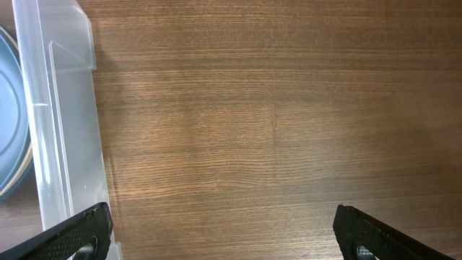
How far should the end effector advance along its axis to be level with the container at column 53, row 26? Approximately 10.8 cm.
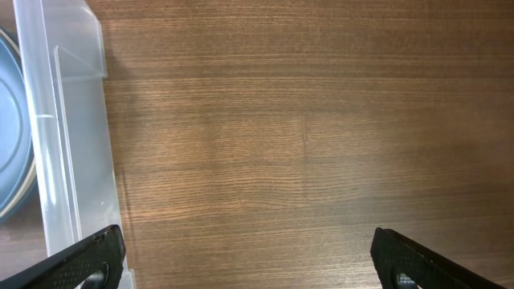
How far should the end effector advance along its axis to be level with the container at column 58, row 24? Approximately 10.9 cm.
